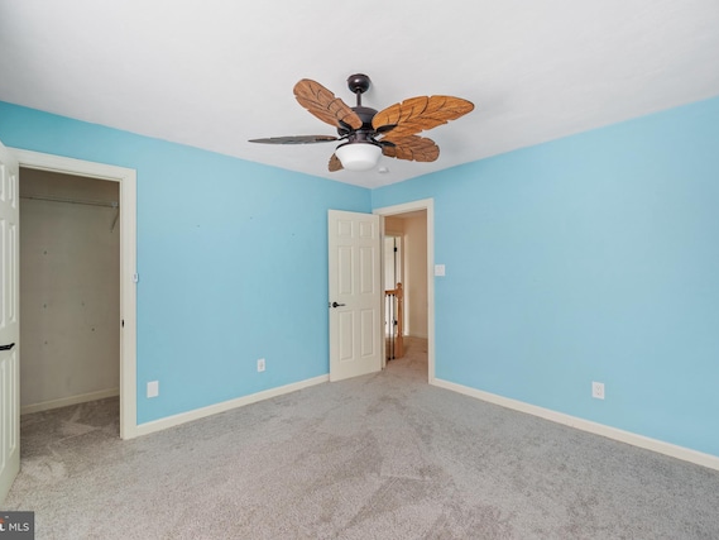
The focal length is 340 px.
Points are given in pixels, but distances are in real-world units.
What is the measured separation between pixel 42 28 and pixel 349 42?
4.51 feet

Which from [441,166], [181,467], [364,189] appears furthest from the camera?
[364,189]

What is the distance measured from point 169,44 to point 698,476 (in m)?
3.85

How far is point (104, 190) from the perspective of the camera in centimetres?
346

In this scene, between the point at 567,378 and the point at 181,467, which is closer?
the point at 181,467

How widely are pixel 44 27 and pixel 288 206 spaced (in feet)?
7.43

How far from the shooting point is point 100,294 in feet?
11.5

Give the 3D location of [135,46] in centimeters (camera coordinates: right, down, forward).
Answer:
(-108, -108, 162)

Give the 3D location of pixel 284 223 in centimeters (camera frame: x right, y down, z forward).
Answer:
(-79, -49, 358)

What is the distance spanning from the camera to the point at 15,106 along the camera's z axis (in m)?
2.15

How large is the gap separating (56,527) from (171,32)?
246 centimetres

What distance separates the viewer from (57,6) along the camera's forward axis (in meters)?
1.37

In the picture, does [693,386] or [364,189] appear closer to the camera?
[693,386]

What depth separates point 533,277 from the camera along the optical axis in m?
3.05

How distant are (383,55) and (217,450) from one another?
2714 millimetres

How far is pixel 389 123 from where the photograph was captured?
66.2 inches

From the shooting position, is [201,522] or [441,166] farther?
[441,166]

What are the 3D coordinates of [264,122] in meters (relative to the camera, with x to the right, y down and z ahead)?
(-0.68, -1.06, 2.42)

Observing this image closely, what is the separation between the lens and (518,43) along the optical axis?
1.65 meters

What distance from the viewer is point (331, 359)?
3.89 metres

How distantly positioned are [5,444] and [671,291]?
4.26 meters

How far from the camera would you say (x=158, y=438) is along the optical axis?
8.47ft

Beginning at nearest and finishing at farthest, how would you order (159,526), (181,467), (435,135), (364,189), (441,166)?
(159,526), (181,467), (435,135), (441,166), (364,189)
